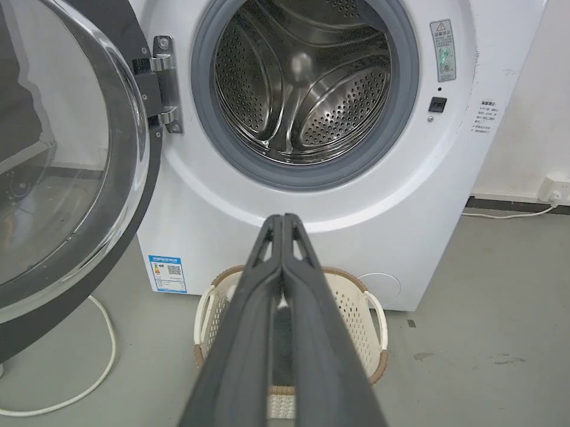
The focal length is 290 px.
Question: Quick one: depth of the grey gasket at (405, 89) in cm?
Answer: Around 41.5 cm.

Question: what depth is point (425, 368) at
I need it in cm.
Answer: Depth: 58.0 cm.

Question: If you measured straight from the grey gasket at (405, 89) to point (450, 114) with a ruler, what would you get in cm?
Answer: Around 8.3 cm.

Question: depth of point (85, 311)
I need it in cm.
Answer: Around 64.7 cm.

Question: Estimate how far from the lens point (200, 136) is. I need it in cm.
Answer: Its depth is about 47.7 cm.

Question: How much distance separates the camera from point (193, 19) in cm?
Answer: 38.6 cm or so.

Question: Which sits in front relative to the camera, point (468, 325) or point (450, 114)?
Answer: Point (450, 114) is closest.

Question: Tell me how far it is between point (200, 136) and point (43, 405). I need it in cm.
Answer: Just about 53.6 cm.

